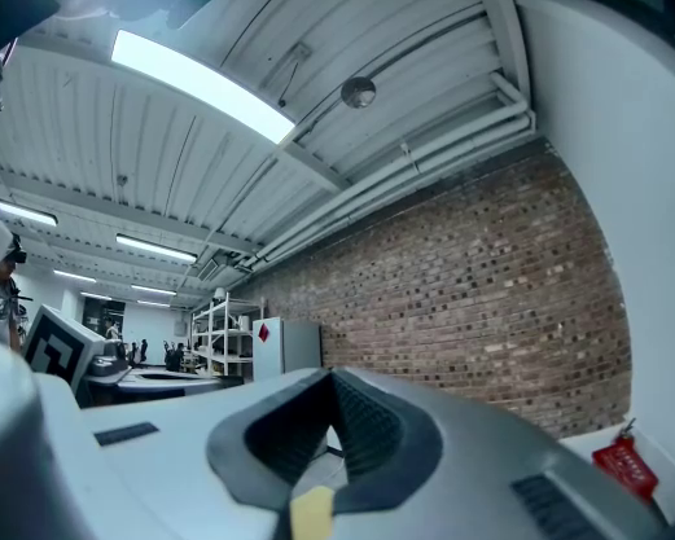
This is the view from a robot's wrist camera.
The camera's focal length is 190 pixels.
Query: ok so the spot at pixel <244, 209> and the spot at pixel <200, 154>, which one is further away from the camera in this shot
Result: the spot at pixel <244, 209>
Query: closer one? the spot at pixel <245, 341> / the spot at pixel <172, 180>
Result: the spot at pixel <172, 180>
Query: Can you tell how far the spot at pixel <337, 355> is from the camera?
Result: roughly 1.88 metres
